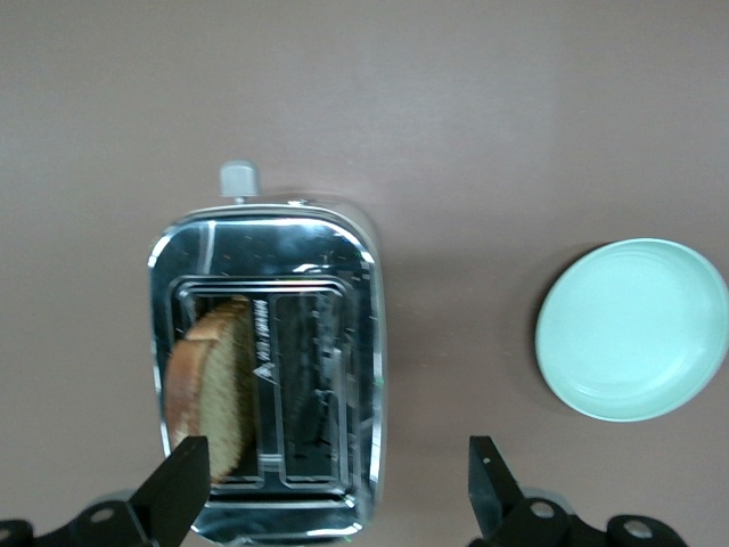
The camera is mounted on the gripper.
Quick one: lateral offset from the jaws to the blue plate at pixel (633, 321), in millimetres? right: 294
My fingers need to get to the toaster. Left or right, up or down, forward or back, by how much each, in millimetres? left: 33 / up: 65 / forward: 119
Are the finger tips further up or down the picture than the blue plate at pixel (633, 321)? down
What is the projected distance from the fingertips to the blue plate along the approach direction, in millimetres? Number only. 305
